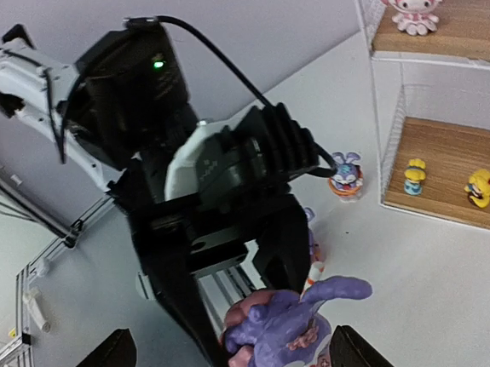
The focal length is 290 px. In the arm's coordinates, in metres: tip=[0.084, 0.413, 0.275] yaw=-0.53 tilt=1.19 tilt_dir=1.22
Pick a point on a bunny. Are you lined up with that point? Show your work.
Bunny: at (287, 341)
Where the gripper would land if lowered vertically: (257, 355)
Gap right in the picture ≈ 0.014 m
Gap up in the picture ≈ 0.004 m
Picture right, in the arm's axes = (cos(yaw), sin(yaw)) = (cos(-0.53), sin(-0.53)) = (0.863, -0.506)
Picture up, in the arm's axes = (-sin(yaw), cos(yaw)) = (0.506, 0.863)
Move = gap right × picture right + gap up × picture up = 0.014 × (0.863, -0.506) + 0.004 × (0.506, 0.863) = (0.014, -0.004) m
New position = tip + move = (0.084, 0.413) + (0.014, -0.004) = (0.098, 0.409) m
Distance to move = √(0.014² + (-0.004)²) = 0.015 m
Lined up (within 0.02 m)? 0.015 < 0.02, so yes
